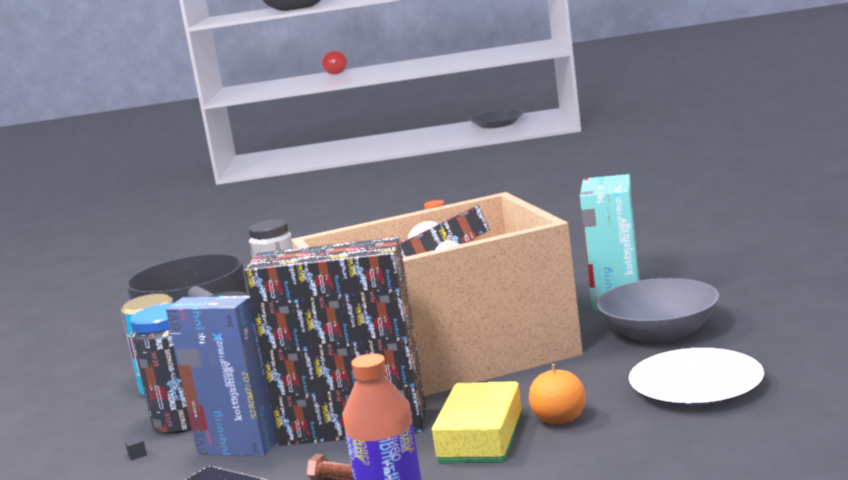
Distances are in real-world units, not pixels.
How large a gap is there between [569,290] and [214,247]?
3.165 feet

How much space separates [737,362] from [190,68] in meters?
3.37

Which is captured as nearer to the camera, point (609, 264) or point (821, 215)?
point (609, 264)

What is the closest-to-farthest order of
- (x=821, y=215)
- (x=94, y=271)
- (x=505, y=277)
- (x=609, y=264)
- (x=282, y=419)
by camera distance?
(x=282, y=419)
(x=505, y=277)
(x=609, y=264)
(x=821, y=215)
(x=94, y=271)

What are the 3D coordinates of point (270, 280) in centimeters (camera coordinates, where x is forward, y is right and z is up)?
(120.6, -16.5, -4.3)

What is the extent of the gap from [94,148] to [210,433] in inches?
95.68

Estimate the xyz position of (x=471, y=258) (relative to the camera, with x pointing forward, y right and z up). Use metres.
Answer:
(1.316, 0.056, -0.022)

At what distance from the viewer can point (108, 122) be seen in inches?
158.51

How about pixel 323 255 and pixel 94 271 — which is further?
pixel 94 271

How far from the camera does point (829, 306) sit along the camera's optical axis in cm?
142.5

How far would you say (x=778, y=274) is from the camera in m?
1.56

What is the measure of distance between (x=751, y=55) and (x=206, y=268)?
222.8cm

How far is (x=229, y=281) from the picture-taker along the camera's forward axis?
1611mm

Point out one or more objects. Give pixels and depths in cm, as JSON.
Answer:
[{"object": "plate", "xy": [696, 375], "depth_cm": 127.5}, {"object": "block", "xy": [135, 448], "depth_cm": 128.1}]

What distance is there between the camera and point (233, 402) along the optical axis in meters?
1.23

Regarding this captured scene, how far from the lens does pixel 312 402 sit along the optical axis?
1.24 meters

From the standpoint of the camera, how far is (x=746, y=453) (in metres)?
1.10

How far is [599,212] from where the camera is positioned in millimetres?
1484
